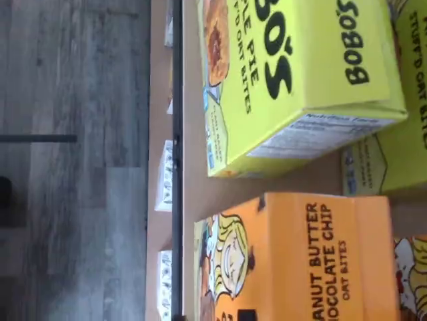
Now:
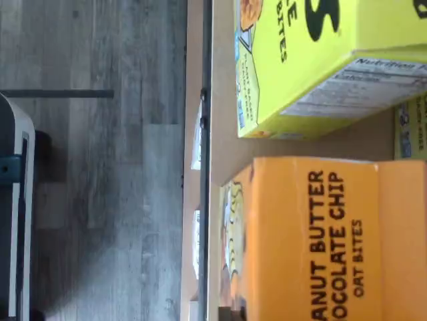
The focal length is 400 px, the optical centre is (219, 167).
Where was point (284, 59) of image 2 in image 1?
[249, 111]
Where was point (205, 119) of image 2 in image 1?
[178, 160]
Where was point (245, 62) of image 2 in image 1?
[213, 112]
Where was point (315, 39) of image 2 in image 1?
[273, 98]
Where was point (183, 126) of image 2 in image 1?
[146, 168]
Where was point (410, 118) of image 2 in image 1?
[354, 159]
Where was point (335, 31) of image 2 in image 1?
[289, 92]
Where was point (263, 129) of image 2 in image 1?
[231, 169]
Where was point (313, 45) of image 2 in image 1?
[272, 102]
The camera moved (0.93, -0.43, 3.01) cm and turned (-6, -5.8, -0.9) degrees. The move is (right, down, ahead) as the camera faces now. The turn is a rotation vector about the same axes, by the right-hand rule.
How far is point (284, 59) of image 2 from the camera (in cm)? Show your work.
In image 1: (249, 111)
Lens distortion: small
With the camera's turn undone = (249, 111) rotated by (6, 5.8, 0.9) degrees = (293, 67)
Shift in x = 293 - 284 = 9 px, too small to triangulate
Depth ~ 17.0 cm
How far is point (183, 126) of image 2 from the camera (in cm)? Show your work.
In image 1: (146, 168)
Lens distortion: small
With the camera's turn undone = (146, 168) rotated by (6, 5.8, 0.9) degrees = (187, 125)
Shift in x = 187 - 183 = 4 px, too small to triangulate
Depth ~ 99.6 cm
